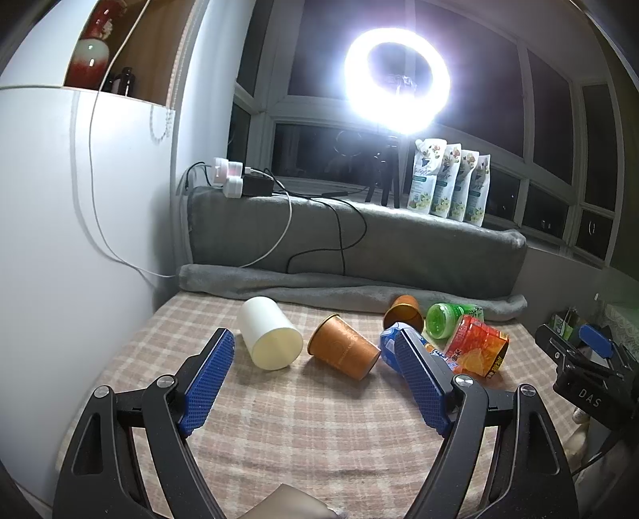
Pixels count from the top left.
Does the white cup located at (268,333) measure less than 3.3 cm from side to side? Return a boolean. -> False
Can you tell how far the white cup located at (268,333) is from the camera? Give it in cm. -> Around 28.9 cm.
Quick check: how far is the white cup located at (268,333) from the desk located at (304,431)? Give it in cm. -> Looks like 12.6 cm.
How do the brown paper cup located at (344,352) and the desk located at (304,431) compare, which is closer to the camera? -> the desk
